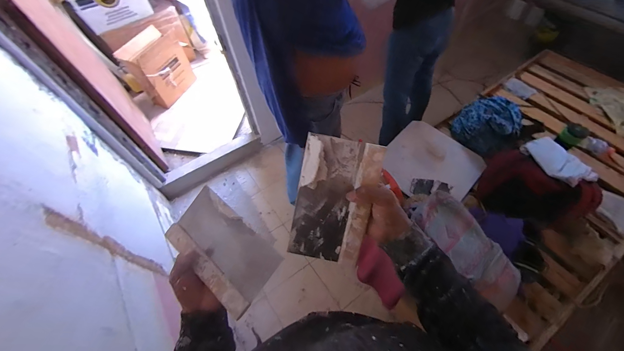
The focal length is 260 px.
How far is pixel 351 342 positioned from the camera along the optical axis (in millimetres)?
296

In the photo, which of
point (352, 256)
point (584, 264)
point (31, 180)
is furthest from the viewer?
point (584, 264)

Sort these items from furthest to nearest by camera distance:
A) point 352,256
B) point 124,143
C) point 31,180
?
point 124,143
point 31,180
point 352,256

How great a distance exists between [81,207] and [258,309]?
42.16 inches

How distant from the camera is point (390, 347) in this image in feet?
0.906

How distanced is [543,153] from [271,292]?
1555 millimetres

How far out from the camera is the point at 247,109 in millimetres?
1922

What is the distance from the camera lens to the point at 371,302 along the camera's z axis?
1.488 m

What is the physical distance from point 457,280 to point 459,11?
8.678 feet

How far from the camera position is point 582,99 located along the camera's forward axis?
1.801 meters

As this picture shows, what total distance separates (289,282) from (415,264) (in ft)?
4.485

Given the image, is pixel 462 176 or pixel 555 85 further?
pixel 555 85

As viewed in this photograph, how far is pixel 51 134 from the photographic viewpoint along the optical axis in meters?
0.933

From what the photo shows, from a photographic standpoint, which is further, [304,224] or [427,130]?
[427,130]

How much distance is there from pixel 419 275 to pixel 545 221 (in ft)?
3.671

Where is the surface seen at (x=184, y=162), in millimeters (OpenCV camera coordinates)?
(-1054, -107, 2166)

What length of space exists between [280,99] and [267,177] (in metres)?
1.280

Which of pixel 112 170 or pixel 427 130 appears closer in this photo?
pixel 112 170

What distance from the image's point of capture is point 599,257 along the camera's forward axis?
3.701 ft

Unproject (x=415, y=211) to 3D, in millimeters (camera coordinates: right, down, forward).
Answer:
(396, 138, 1006)

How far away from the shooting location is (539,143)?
3.898 ft

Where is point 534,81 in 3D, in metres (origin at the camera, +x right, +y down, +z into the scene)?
(1.638, -0.688, 1.928)

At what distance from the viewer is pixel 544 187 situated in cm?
110.7
